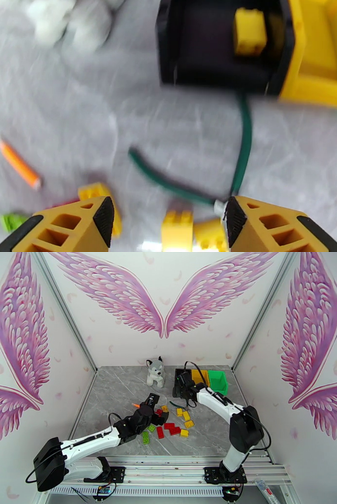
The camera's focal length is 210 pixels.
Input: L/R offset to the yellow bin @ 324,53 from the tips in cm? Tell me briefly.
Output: Probably 20.8 cm to the right.
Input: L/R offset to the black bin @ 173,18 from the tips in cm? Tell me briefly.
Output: Probably 0.3 cm to the right.
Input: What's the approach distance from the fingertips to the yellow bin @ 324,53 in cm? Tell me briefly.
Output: 15.7 cm ahead.
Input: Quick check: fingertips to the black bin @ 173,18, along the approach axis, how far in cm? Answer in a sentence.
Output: That'd be 13.7 cm.
